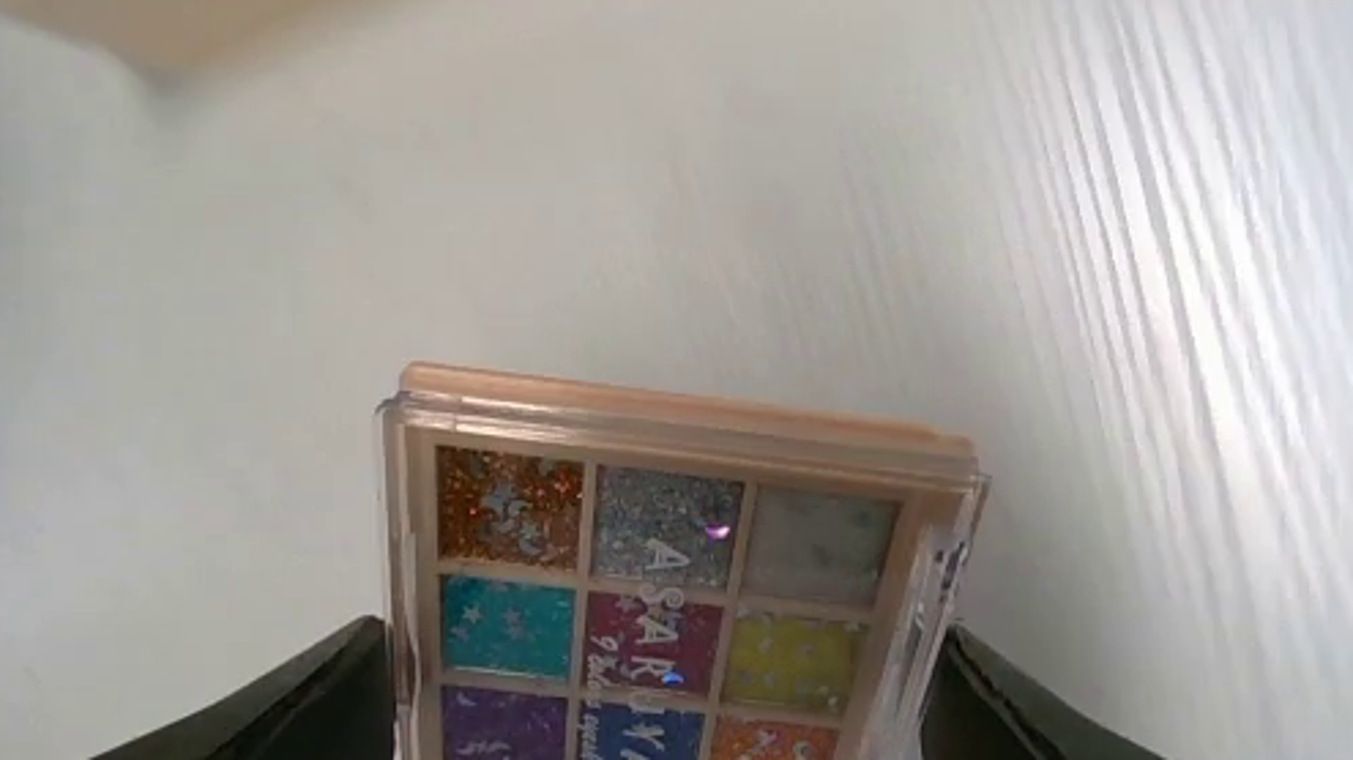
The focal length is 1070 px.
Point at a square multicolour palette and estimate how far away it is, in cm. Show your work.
Position in the image: (673, 605)
Edges: (391, 590), (934, 657)
Size in the image = √((934 − 391)² + (657 − 590)²) = 547 px
Physical size ≈ 7.0 cm
Distance from the camera = focal length × physical size ÷ size in the image = 1070 × 7.0 ÷ 547 = 13.7 cm
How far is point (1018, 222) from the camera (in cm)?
23.1
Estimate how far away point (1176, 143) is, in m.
0.220
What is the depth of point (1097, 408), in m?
0.231
